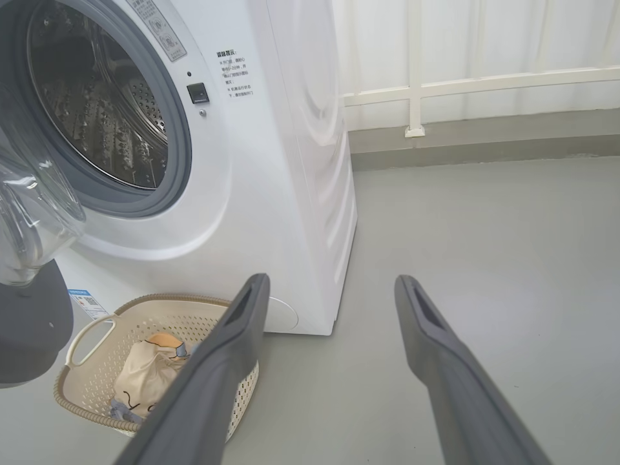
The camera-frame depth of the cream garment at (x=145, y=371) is 50 cm.
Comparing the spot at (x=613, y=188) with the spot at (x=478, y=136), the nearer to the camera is the spot at (x=613, y=188).
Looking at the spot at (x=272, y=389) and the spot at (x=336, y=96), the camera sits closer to the spot at (x=272, y=389).
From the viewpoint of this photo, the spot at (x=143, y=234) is 57 cm away.
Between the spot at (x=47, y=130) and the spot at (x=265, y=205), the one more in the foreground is the spot at (x=265, y=205).
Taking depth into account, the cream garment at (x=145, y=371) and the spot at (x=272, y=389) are 21 cm apart.
